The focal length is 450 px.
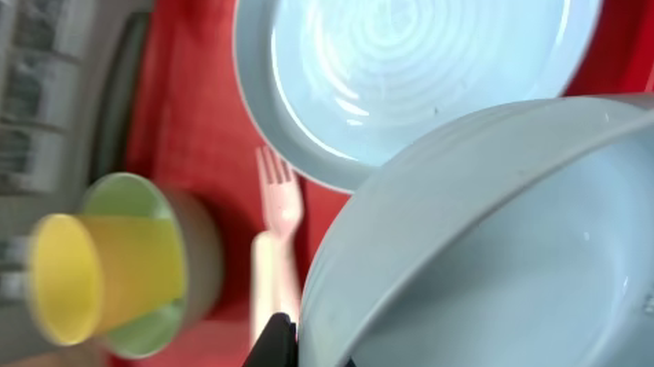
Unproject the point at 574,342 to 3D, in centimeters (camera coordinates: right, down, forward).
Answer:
(6.0, 3.9, 11.4)

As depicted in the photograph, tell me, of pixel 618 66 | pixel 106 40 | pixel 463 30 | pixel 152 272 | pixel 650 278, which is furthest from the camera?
pixel 106 40

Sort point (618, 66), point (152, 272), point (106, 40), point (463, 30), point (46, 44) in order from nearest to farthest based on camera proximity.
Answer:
point (618, 66), point (463, 30), point (152, 272), point (46, 44), point (106, 40)

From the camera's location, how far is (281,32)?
0.870 ft

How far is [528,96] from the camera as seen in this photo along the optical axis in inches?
7.32

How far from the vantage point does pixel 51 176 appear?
1.036 feet

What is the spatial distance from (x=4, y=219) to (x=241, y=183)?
0.175m

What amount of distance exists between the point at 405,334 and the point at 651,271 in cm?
5.9

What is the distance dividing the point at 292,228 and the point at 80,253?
5.30 inches

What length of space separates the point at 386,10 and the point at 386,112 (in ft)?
0.174

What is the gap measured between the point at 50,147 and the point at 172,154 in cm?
8.7

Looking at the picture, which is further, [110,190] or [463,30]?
[110,190]

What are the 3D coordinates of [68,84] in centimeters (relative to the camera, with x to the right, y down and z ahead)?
(-18.1, -6.9, 29.8)

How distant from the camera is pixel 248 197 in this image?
0.287 metres

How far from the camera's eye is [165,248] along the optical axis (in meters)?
0.274

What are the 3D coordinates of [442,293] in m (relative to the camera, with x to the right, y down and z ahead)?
(0.029, 0.028, 0.116)

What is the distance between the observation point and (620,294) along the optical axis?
0.366 ft

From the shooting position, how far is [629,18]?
181 millimetres

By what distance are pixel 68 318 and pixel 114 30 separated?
0.642ft

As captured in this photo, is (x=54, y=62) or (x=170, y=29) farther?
(x=170, y=29)

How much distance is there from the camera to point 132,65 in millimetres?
326

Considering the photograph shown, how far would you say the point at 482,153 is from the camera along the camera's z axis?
7.7 cm
